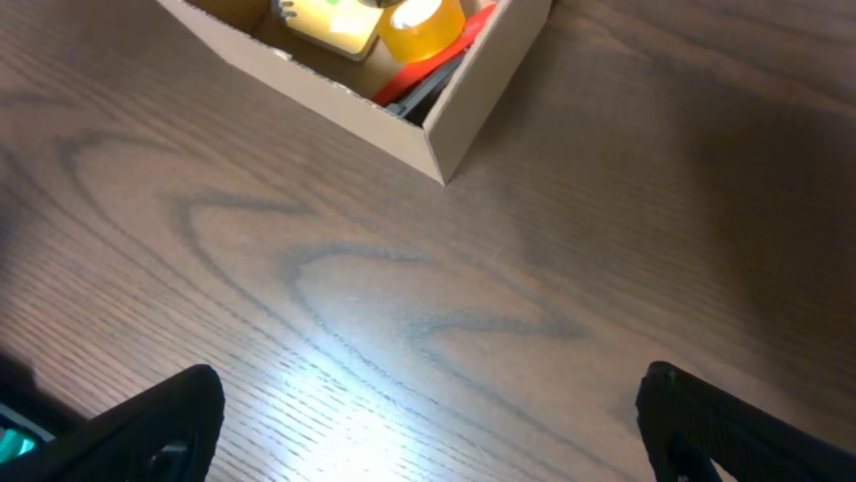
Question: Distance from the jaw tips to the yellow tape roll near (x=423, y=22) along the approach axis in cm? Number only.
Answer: 21.5

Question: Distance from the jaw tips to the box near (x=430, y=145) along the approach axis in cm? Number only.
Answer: 13.2

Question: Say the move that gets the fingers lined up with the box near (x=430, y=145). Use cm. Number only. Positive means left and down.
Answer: [-0.2, -2.6]

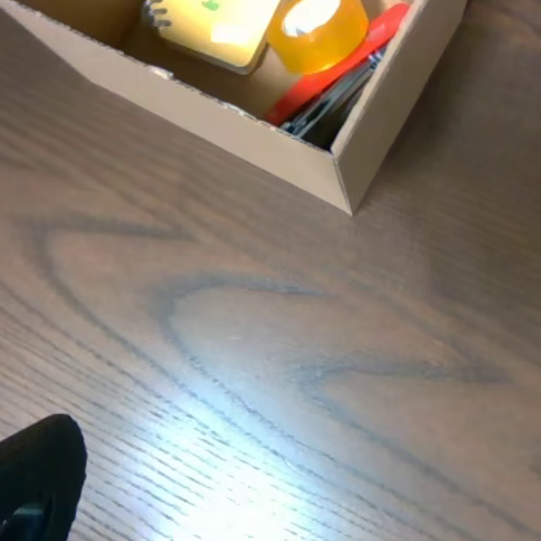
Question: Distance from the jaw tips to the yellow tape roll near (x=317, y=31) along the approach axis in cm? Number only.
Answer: 21.7

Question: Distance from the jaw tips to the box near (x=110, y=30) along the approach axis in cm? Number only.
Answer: 27.3

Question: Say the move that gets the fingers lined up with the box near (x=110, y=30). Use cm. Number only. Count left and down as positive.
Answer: [13.1, -7.7]

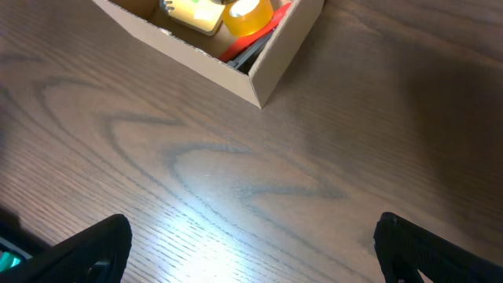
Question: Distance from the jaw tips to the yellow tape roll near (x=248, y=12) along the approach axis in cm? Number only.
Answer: 21.5

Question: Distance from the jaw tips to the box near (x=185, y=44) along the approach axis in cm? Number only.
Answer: 14.4

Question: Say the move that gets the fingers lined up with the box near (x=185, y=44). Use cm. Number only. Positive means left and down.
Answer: [5.1, -5.7]

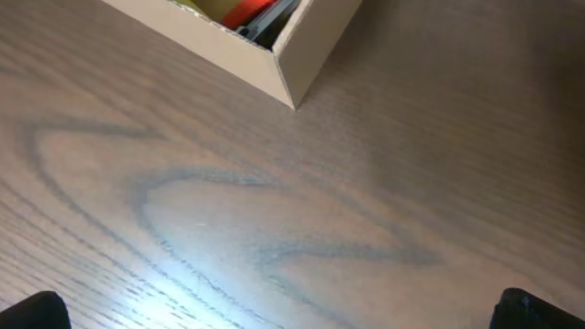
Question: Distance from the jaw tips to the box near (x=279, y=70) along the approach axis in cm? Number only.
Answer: 13.7

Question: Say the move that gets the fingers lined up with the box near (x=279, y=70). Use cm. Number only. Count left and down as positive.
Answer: [-0.2, -2.5]

